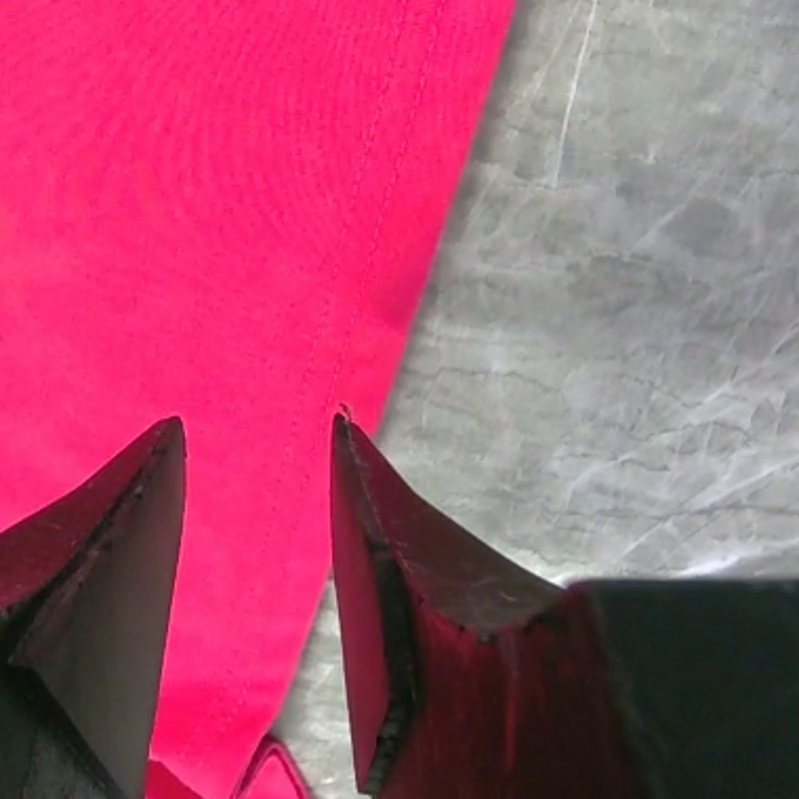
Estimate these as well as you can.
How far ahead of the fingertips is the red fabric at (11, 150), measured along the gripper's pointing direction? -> 6.6 centimetres
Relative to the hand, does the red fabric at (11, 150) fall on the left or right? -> left
